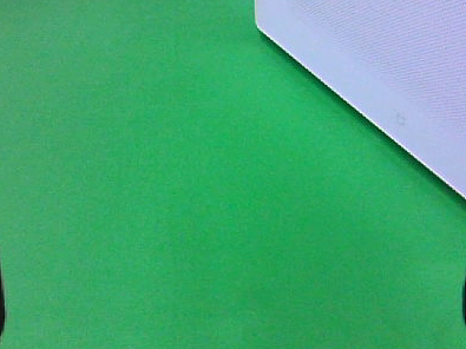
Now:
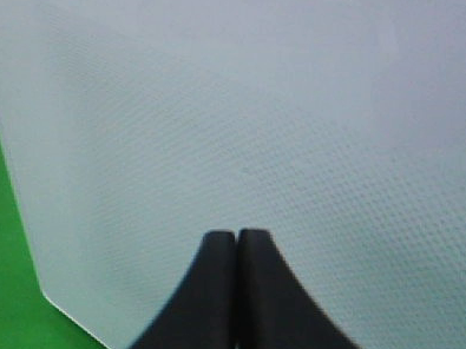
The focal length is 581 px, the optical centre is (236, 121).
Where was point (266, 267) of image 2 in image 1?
on the gripper
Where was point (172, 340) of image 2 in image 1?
on the gripper
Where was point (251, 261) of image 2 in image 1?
on the gripper
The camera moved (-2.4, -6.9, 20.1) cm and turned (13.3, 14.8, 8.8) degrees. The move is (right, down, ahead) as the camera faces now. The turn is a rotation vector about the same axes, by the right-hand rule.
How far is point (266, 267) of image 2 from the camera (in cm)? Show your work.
Same point in image 1: it moves with the camera, so can't triangulate
Depth by eye ≈ 9.9 cm
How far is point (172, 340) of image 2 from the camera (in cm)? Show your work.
Same point in image 1: it moves with the camera, so can't triangulate
Depth by eye ≈ 7.8 cm
